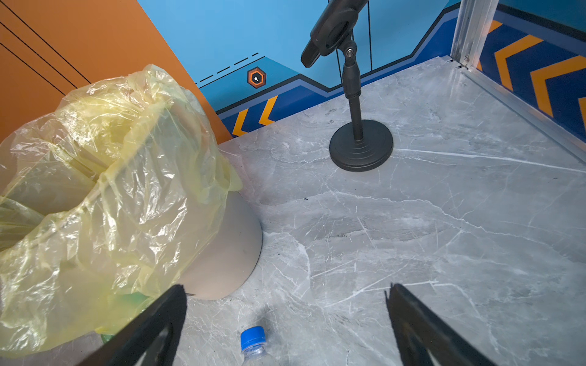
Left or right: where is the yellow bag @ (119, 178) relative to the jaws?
left

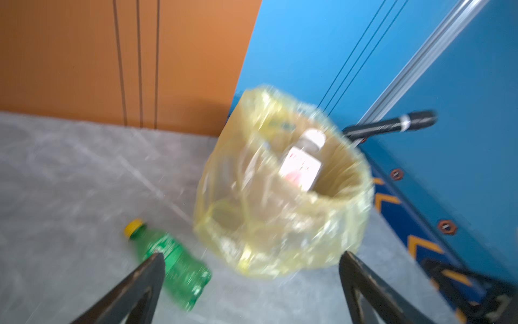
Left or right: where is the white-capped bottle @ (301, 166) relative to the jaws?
right

